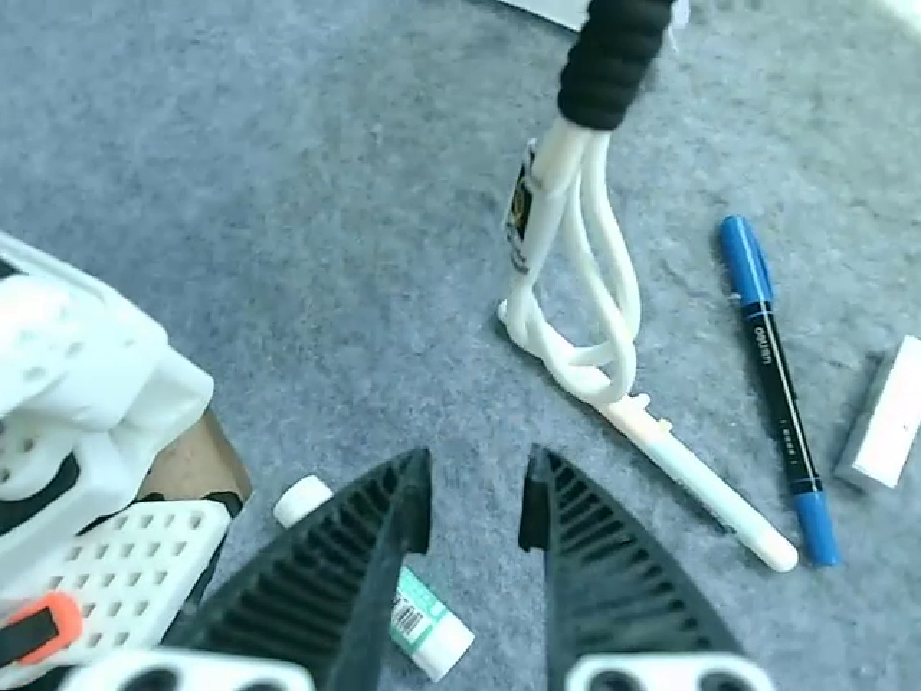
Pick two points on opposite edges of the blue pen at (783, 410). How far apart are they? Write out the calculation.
True size ≈ 13.6 cm
Edges: (733, 216), (823, 565)
Size in the image = √((823 - 733)² + (565 - 216)²) = 360 px
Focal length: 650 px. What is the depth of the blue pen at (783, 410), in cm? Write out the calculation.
Depth = focal length × true size / size in the image = 650 × 13.6 / 360 = 24.6 cm
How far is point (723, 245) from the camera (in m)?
0.270
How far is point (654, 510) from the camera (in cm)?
23.9
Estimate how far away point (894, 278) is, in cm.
26.8
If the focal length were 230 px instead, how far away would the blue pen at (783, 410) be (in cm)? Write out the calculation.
Depth = focal length × true size / size in the image = 230 × 13.6 / 360 = 8.7 cm
